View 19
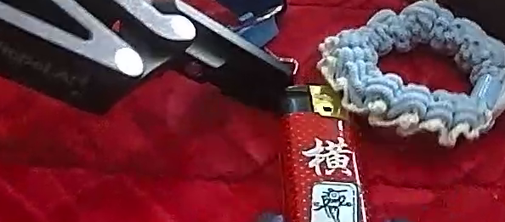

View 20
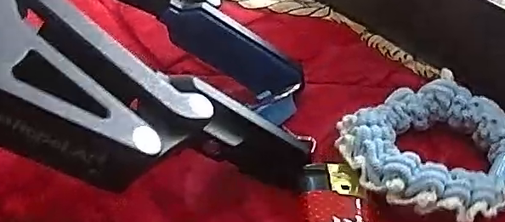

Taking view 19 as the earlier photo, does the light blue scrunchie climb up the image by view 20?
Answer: no
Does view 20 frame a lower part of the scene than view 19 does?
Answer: no
